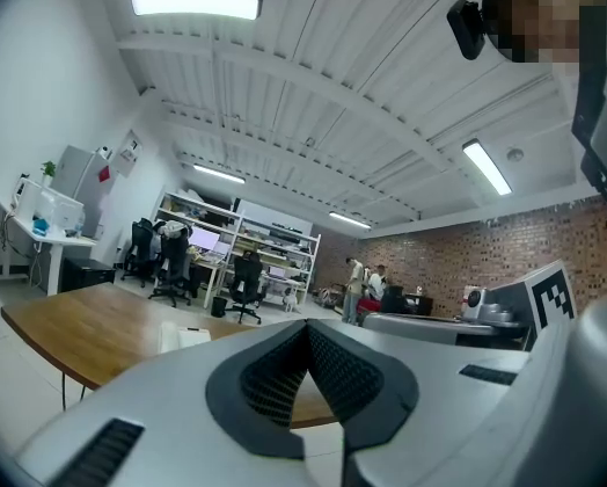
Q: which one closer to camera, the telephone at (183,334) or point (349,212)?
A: the telephone at (183,334)
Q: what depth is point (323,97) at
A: about 1.57 m
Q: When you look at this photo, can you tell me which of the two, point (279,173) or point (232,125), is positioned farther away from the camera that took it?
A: point (279,173)
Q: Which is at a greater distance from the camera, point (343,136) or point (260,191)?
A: point (260,191)
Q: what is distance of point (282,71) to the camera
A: about 1.20 m
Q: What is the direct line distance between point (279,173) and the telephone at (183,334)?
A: about 3.64 m
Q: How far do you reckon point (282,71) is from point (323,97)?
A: about 0.57 m
